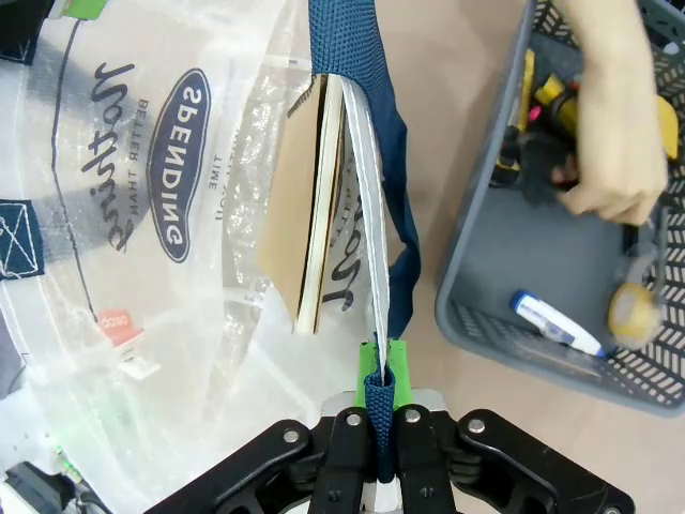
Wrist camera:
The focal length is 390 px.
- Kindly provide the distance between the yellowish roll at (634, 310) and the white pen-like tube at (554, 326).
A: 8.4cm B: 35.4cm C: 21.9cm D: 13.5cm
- A
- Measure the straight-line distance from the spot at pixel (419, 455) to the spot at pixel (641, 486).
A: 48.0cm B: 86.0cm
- A
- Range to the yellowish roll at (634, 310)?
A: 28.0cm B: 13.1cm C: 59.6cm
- A
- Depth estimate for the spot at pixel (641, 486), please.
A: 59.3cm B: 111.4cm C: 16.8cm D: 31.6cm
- D
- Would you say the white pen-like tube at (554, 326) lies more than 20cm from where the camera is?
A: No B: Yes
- B
